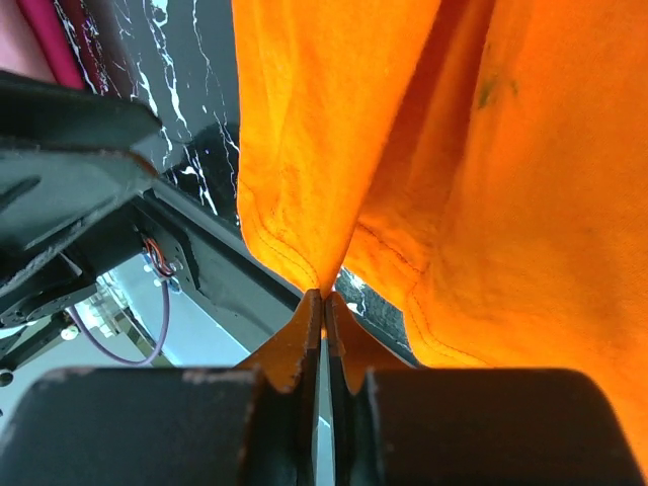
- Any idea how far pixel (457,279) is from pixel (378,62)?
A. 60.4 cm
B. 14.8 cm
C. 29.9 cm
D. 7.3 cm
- D
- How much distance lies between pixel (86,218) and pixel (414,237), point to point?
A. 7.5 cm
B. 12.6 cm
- B
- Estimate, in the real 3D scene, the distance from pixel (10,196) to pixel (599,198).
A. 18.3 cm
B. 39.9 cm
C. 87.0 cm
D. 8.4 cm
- A
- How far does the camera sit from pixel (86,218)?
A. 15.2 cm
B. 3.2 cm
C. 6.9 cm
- A
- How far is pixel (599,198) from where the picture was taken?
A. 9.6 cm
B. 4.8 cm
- A
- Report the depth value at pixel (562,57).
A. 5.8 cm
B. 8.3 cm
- B
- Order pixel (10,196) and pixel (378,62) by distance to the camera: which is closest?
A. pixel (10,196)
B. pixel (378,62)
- B
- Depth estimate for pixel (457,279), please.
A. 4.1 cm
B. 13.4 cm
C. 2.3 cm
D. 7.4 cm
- B
